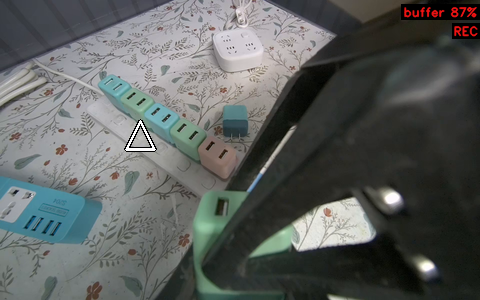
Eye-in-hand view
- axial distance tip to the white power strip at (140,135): 6.6 inches
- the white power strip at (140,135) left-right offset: 5.6 inches to the left
